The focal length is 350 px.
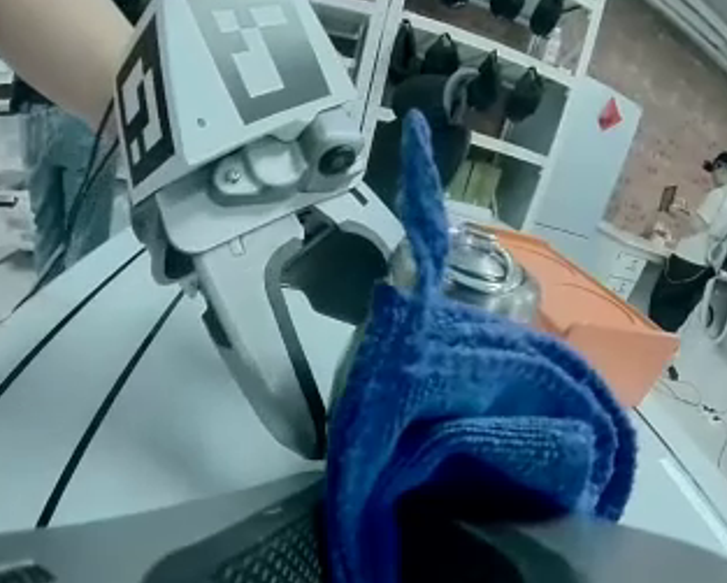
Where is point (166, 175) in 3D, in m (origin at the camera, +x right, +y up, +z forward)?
(-0.066, 0.039, 0.107)

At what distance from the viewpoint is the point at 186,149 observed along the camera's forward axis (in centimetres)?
9.6

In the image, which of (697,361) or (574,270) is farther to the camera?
(697,361)

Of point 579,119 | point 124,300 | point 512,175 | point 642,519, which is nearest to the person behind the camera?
point 642,519

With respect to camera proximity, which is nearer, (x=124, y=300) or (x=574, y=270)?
(x=124, y=300)

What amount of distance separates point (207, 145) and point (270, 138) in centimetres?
3.9

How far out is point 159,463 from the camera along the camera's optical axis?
15.9cm

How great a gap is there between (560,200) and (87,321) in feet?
7.048

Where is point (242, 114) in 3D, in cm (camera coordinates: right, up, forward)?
(-4.1, 5.9, 10.9)

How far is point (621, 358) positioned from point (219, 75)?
323mm

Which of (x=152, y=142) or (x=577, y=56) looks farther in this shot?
(x=577, y=56)

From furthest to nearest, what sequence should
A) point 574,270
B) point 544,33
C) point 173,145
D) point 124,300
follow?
point 544,33 > point 574,270 > point 124,300 > point 173,145

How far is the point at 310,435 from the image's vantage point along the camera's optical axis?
13.3 centimetres

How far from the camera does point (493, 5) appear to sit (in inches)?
49.98

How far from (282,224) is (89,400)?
0.536 ft

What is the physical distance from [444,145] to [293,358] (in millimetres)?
721

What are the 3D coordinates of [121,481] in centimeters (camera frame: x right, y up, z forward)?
(-12.1, -9.3, 14.3)

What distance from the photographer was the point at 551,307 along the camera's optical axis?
0.264m

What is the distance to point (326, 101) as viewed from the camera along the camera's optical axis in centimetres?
13.5

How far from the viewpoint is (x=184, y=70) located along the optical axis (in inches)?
3.70

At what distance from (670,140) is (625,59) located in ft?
2.894

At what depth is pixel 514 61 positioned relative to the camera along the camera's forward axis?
1.389 metres

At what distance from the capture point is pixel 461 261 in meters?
0.116
